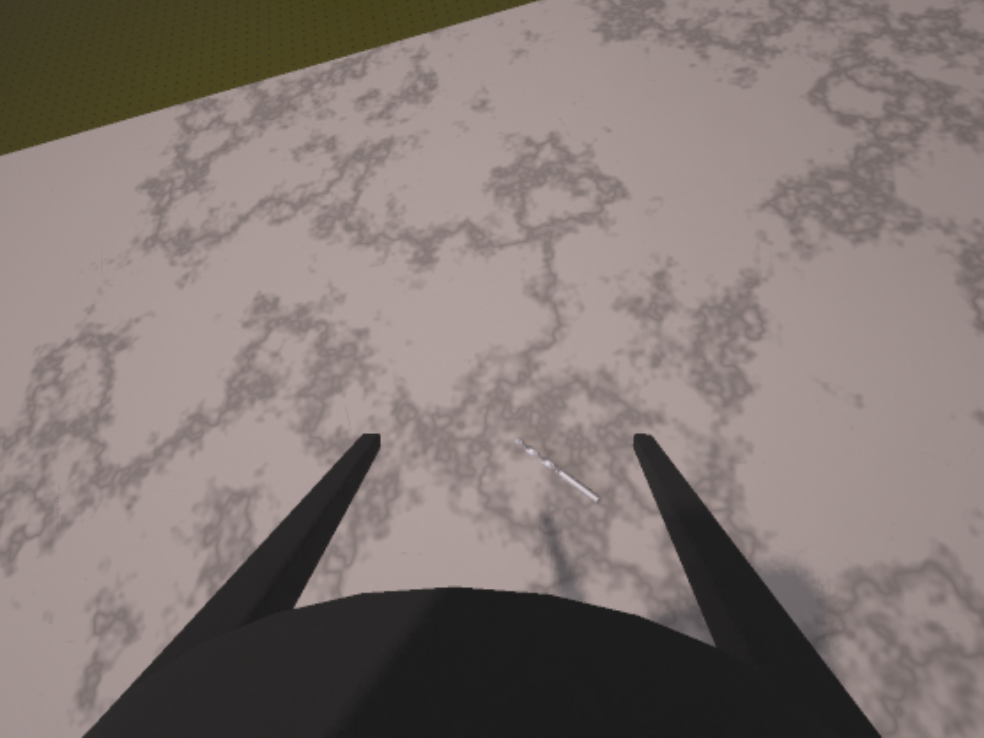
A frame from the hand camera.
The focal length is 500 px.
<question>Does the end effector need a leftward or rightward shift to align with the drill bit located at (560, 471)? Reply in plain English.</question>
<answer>Measured against the claw, the drill bit located at (560, 471) lies right.</answer>
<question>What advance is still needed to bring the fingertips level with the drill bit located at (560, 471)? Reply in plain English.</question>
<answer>Moving straight along its axis, the tool tip reaches the level of the drill bit located at (560, 471) after 13.7 cm.</answer>
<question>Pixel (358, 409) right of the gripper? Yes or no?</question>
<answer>no</answer>
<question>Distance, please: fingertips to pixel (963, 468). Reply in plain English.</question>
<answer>From the end effector fingertips to pixel (963, 468) it is 27.6 cm.</answer>
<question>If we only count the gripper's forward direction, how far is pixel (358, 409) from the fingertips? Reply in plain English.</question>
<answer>In the pointing direction, the distance still to close between the jaws and pixel (358, 409) is 17.9 cm.</answer>
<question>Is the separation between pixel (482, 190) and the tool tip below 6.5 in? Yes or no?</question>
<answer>no</answer>
